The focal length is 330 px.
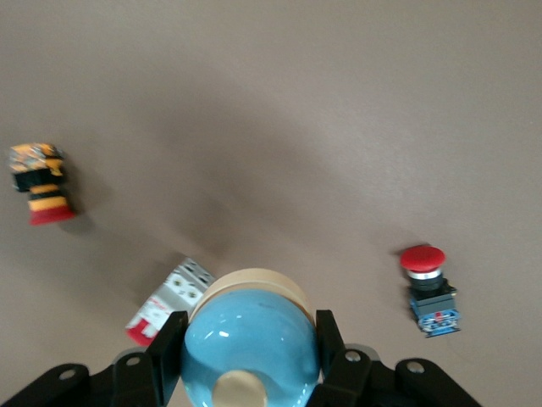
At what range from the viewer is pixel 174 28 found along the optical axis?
295 mm

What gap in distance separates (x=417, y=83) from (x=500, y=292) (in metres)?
0.213

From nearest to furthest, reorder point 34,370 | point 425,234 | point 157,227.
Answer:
point 425,234 → point 157,227 → point 34,370

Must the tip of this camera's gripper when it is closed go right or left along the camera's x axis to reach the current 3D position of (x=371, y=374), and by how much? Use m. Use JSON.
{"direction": "right", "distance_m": 0.043}

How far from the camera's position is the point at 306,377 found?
4.78 inches

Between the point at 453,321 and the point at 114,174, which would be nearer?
the point at 453,321

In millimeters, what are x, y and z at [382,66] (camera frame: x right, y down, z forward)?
(95, -120, 284)

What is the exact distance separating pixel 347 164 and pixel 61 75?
0.287m

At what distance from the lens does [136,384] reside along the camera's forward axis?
9.6 centimetres

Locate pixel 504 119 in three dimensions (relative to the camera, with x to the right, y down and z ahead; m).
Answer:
(0.201, -0.074, 0.282)

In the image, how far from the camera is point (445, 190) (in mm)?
299

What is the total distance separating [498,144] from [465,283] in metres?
0.132

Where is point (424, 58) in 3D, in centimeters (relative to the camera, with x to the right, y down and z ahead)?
(13.0, -12.5, 27.9)

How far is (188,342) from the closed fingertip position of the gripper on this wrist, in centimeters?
4.2

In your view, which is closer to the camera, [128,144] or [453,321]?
[453,321]

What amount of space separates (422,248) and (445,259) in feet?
0.101

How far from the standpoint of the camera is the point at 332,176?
1.008ft

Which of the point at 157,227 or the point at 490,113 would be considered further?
the point at 157,227

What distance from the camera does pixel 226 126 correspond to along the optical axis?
0.308m

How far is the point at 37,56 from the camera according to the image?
311 millimetres

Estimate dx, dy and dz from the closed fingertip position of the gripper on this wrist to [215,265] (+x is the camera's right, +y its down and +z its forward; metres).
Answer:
(-0.048, 0.003, 0.173)

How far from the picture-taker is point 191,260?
0.336 meters

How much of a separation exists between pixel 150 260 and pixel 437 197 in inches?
11.43

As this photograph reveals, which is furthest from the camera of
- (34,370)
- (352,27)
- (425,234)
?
(34,370)

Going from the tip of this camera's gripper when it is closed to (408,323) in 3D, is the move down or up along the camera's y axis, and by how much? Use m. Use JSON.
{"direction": "down", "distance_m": 0.059}

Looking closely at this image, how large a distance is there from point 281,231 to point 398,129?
143 millimetres

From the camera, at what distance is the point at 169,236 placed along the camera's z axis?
33.5 centimetres
